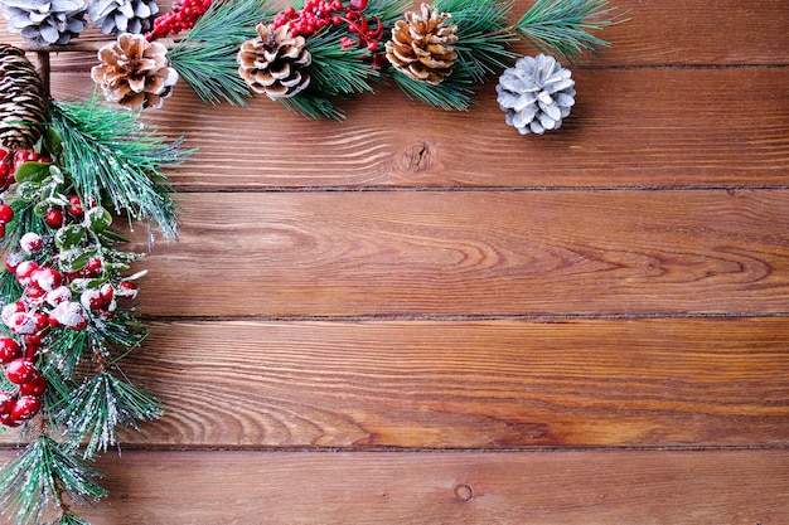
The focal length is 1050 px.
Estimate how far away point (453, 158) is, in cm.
74.5
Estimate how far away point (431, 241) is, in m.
0.74
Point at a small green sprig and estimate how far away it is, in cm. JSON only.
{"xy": [117, 160], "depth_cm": 68.2}
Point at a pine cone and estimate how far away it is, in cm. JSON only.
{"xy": [135, 72], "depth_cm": 68.1}
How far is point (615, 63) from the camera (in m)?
0.75
